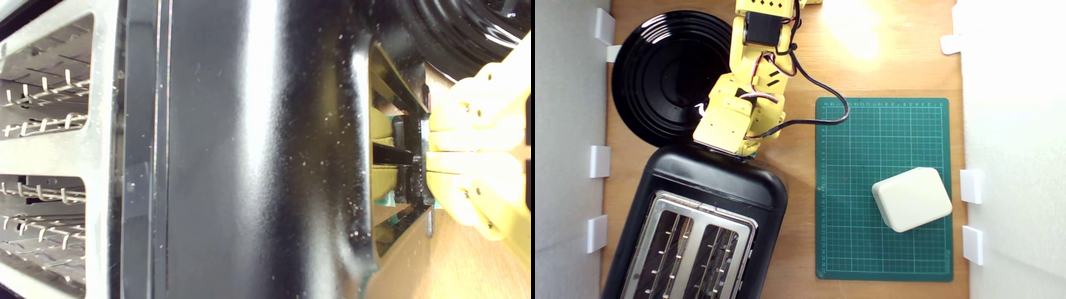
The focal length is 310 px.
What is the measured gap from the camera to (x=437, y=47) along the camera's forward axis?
245 mm

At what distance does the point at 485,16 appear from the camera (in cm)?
23.1

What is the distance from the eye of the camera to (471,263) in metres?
0.239

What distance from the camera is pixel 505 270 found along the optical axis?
0.745 feet

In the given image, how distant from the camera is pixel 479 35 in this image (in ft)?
0.767

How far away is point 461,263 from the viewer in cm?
24.2

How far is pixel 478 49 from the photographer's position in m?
0.235

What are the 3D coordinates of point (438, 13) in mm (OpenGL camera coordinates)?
(143, 113, -244)

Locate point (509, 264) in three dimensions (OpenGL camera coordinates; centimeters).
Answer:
(18.9, -8.0, -22.6)

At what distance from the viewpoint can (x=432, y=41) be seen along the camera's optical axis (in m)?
0.246

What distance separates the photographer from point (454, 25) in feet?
0.787
